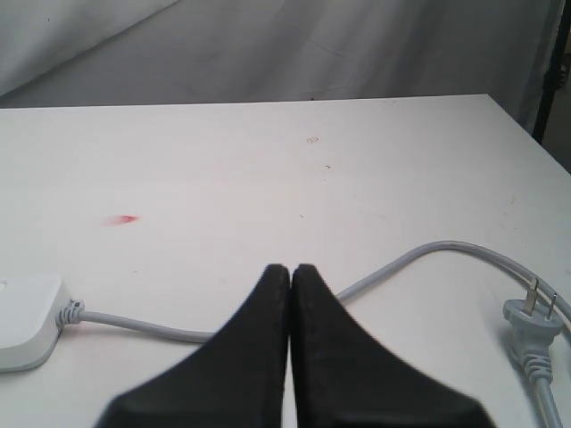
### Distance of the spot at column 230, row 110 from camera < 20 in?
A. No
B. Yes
A.

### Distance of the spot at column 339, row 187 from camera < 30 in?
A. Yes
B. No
A.

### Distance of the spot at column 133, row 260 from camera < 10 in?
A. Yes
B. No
B.

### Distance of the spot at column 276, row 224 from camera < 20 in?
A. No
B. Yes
B.

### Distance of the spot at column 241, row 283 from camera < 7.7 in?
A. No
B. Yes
A.

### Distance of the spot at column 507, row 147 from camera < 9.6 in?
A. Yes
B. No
B.

